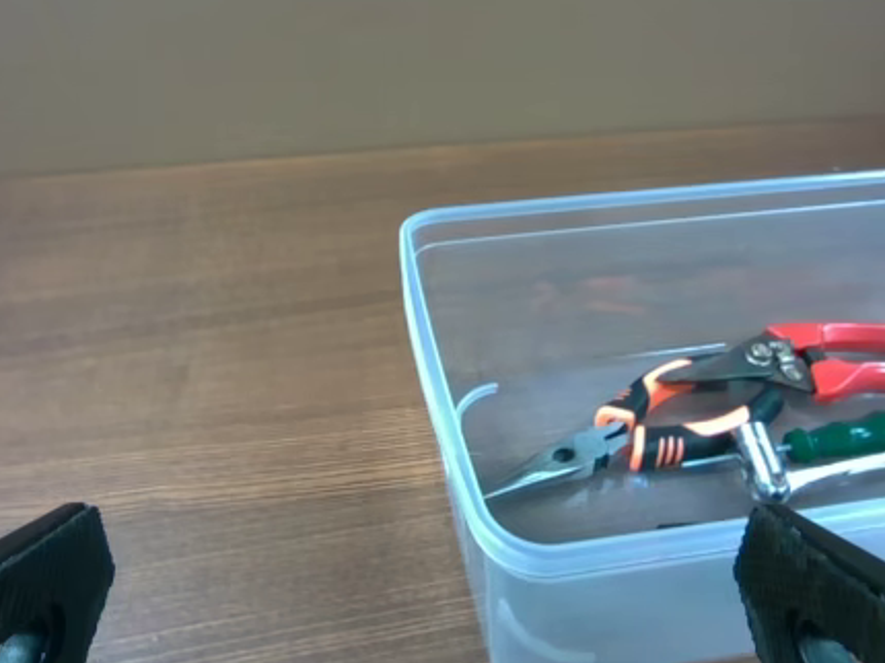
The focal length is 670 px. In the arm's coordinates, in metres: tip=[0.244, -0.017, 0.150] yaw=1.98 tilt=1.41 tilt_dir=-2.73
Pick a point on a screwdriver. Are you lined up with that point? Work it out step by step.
Screwdriver: at (883, 431)
Going straight down, the gripper lands: below the image
Offset right in the image ≈ 0.203 m
Offset up in the image ≈ 0.153 m
Image right, in the arm's axes = (cos(yaw), sin(yaw)) = (cos(1.98), sin(1.98)) = (-0.398, 0.917)
Image up, in the arm's axes = (-sin(yaw), cos(yaw)) = (-0.917, -0.398)
Move = offset right · image right + offset up · image up = 0.203 · (-0.398, 0.917) + 0.153 · (-0.917, -0.398) = (-0.221, 0.125) m
Target = tip + move = (0.244, -0.017) + (-0.221, 0.125) = (0.023, 0.108) m
Distance to move = √((-0.221)² + 0.125²) = 0.254 m
Lined up (within 0.02 m)? 0.254 ≥ 0.02, so no
